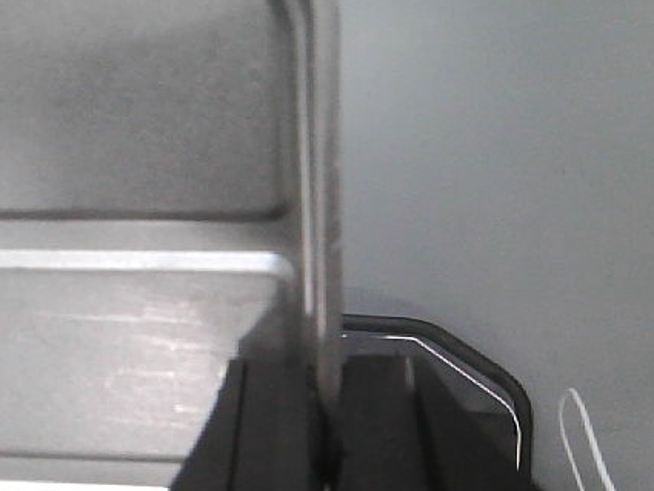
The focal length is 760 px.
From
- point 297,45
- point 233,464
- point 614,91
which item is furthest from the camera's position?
point 614,91

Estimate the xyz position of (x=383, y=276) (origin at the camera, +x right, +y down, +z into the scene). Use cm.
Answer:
(11.1, 6.0, 149.3)

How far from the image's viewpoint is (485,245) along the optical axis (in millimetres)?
953

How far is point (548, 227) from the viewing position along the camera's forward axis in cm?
91.9

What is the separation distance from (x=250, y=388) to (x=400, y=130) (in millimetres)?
958

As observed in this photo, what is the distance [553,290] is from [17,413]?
85.6 cm

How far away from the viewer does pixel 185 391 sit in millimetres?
137

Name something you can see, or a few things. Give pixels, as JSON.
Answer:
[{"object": "white cable", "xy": [607, 487]}]

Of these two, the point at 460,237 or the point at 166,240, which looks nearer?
the point at 166,240

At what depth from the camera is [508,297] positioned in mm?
955

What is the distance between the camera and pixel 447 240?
3.235 feet

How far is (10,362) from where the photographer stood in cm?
13.6

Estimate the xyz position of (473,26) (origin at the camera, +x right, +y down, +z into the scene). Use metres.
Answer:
(0.186, -0.279, 0.962)

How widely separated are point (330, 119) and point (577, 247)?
84.6 centimetres

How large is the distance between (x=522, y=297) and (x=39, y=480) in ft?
2.802

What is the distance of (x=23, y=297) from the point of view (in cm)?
13.2

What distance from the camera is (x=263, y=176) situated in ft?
0.424

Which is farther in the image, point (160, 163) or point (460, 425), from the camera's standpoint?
point (160, 163)
